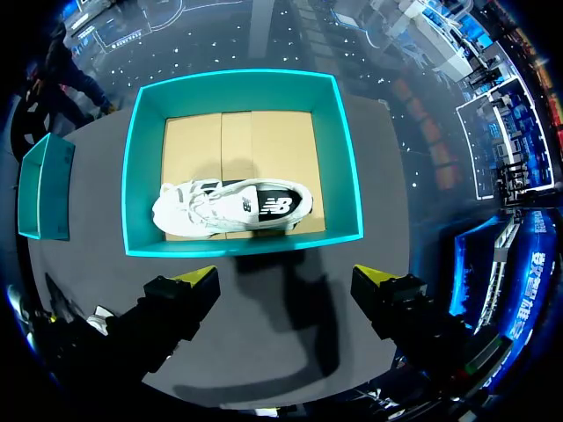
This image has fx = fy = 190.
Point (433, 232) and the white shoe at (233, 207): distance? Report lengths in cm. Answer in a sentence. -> As the crow flies, point (433, 232) to the white shoe at (233, 207) is 176.4 cm.
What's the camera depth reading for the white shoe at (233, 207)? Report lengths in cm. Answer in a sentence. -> Looking through the camera, the white shoe at (233, 207) is about 27.2 cm away.
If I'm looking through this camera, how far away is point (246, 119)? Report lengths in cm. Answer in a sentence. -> In camera coordinates, point (246, 119) has a depth of 38.6 cm.
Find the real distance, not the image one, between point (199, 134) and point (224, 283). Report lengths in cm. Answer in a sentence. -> The segment joining point (199, 134) and point (224, 283) has a length of 32.7 cm.
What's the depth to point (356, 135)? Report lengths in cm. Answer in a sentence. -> The distance from the camera to point (356, 135) is 44.6 cm.
